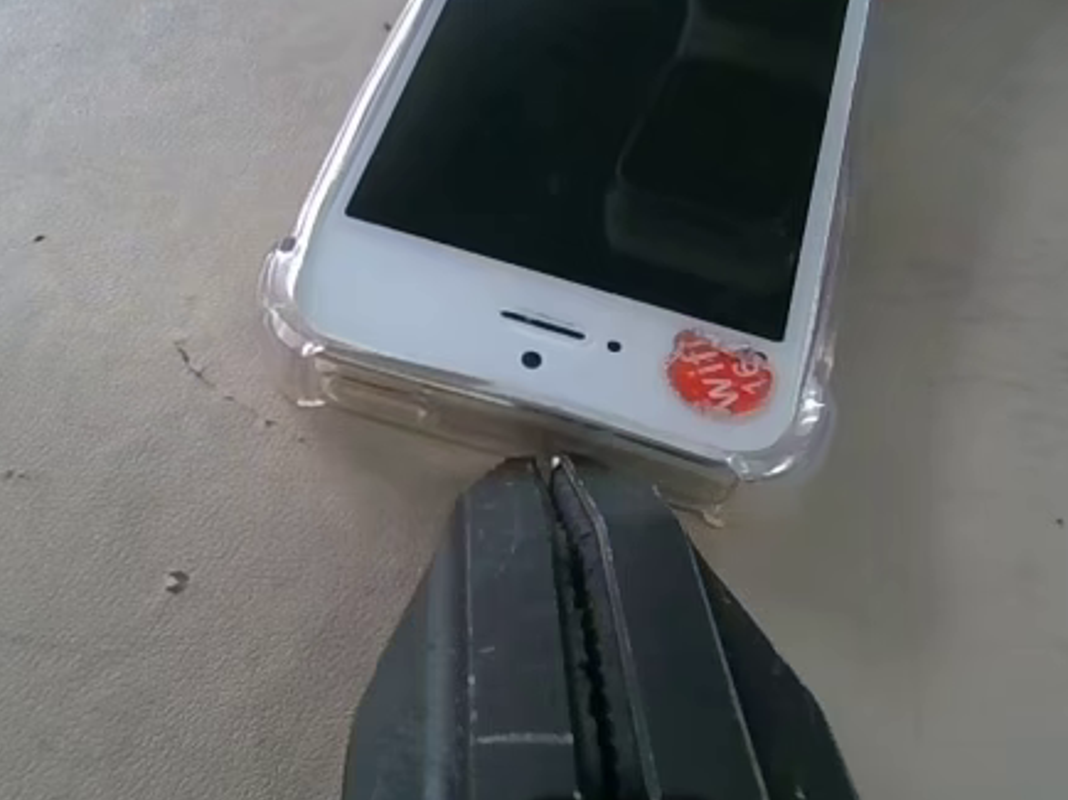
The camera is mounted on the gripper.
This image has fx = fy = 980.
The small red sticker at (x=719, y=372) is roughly 11 millimeters across.
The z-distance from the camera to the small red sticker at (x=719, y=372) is 102 millimeters.
